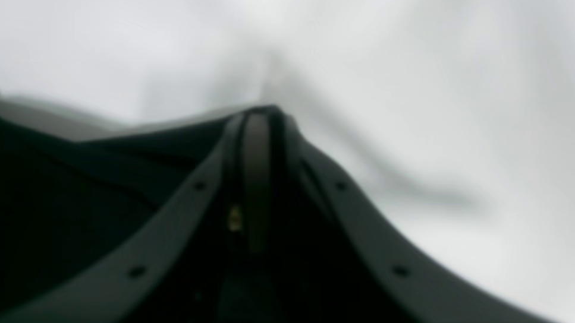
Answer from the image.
How far does the camera sit from the surface at (111, 79)? 14.5 cm
What's the 3D distance the surface at (460, 138) to the surface at (499, 9)? 5.4 cm
How far away from the viewer does the surface at (422, 34) sit? 13.7 cm
how far the surface at (38, 112) from the surface at (422, 34) 17.8 cm
Let me know the depth of the surface at (460, 138). 14.3 cm
The surface at (111, 79) and the surface at (448, 70): distance? 14.8 cm
What's the distance to the surface at (38, 112) from the camera position? 14.9 cm
